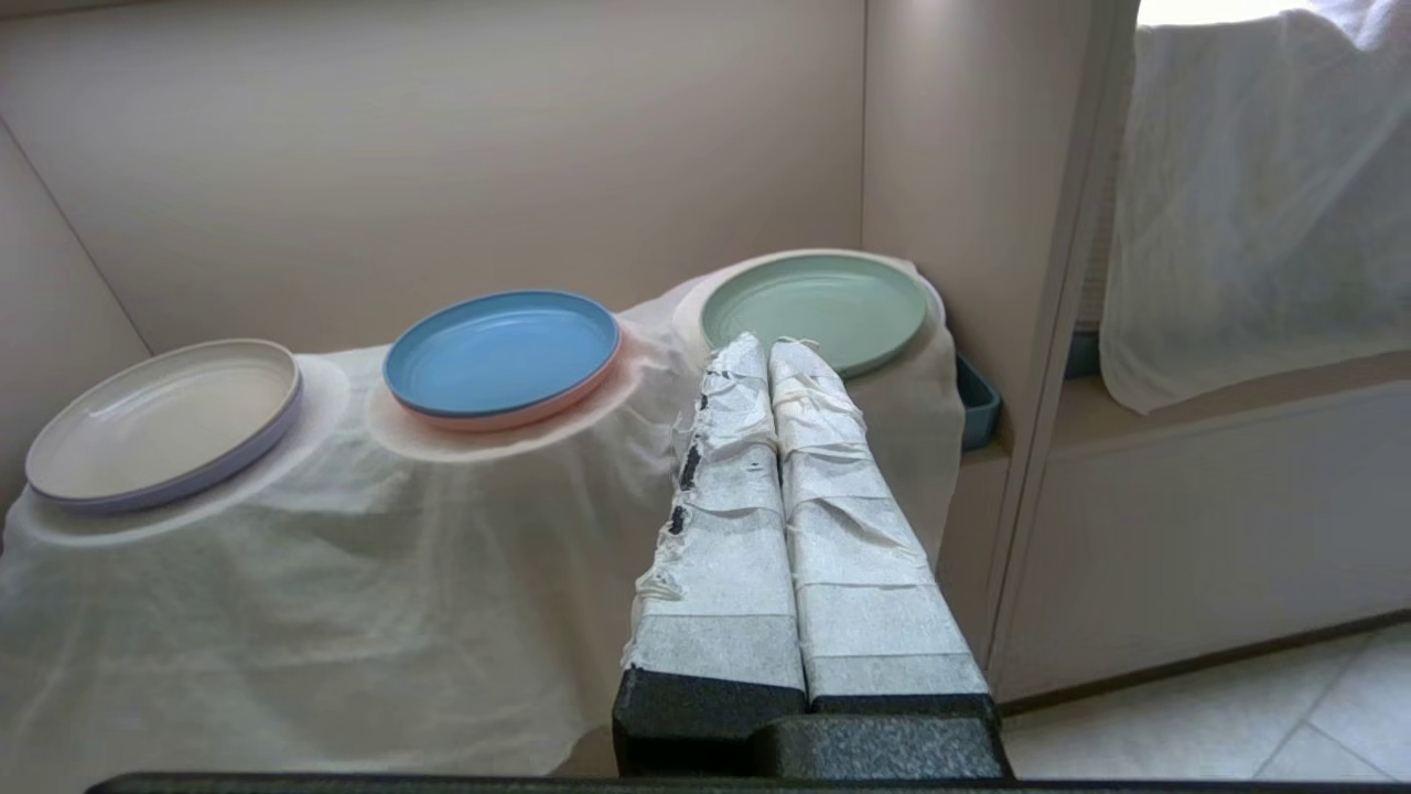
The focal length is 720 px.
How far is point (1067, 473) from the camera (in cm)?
61.2
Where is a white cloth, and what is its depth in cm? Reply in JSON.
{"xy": [1261, 246], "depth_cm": 63.3}
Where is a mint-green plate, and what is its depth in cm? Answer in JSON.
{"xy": [835, 299], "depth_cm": 68.3}
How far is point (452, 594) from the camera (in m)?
0.524
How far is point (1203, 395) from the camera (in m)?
0.632
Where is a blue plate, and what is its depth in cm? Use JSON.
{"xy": [507, 349], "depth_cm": 64.9}
